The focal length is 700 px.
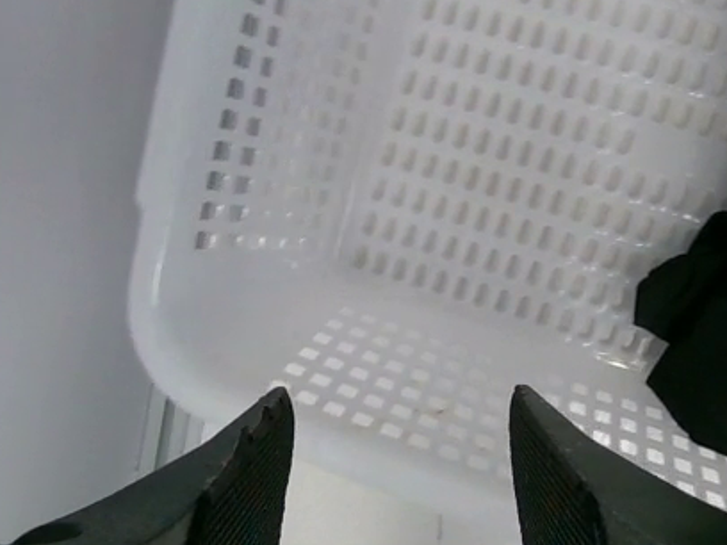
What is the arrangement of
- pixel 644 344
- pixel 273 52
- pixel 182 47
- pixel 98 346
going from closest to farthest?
1. pixel 182 47
2. pixel 273 52
3. pixel 644 344
4. pixel 98 346

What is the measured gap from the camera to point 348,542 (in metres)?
0.336

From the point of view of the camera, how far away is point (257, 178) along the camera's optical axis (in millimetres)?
270

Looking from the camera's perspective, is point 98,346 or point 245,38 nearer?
point 245,38

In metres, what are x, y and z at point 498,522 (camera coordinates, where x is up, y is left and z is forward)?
(-0.080, -0.043, 0.215)

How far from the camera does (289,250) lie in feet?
0.972

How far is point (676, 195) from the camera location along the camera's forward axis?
28.0 centimetres

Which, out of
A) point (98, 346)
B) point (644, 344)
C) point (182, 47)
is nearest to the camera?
point (182, 47)

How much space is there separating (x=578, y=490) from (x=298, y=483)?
0.267 meters

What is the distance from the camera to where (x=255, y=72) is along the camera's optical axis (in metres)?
0.250

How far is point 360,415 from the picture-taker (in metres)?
0.240

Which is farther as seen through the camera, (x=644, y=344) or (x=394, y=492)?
(x=644, y=344)

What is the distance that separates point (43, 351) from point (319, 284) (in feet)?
0.428

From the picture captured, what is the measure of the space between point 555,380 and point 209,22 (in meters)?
0.184

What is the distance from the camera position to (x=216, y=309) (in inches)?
10.26

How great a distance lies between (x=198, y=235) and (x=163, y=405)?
142 millimetres

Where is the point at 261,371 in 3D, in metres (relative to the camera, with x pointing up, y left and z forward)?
(-0.035, 0.036, 0.247)

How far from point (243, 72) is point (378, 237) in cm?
9.9

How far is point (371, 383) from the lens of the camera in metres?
0.257

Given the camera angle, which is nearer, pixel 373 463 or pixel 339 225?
pixel 373 463

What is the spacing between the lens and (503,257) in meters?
0.300

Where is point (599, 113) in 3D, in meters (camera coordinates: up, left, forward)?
(0.065, -0.097, 0.285)

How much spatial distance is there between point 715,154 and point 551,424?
20.4 centimetres
